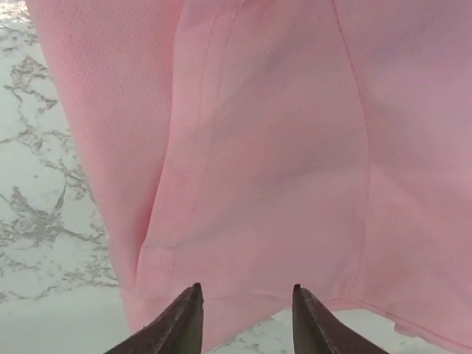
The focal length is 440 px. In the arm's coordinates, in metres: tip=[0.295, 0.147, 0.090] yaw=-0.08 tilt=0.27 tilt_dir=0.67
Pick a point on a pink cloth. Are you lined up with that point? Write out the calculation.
Pink cloth: at (284, 127)
Going straight down, the gripper lands at: (216, 183)
Offset right in the image ≈ 0.032 m
Offset up in the image ≈ 0.024 m
Image right, in the arm's axes = (cos(yaw), sin(yaw)) = (cos(-0.08), sin(-0.08)) = (0.997, -0.080)
Image up, in the arm's axes = (-sin(yaw), cos(yaw)) = (0.080, 0.997)
Move = offset right * image right + offset up * image up = 0.032 * (0.997, -0.080) + 0.024 * (0.080, 0.997) = (0.034, 0.021) m
Goal = tip + move = (0.295, 0.147) + (0.034, 0.021) = (0.329, 0.168) m
Distance to move = sqrt(0.034^2 + 0.021^2) = 0.040 m
Lined up (within 0.02 m)? 0.040 >= 0.02, so no
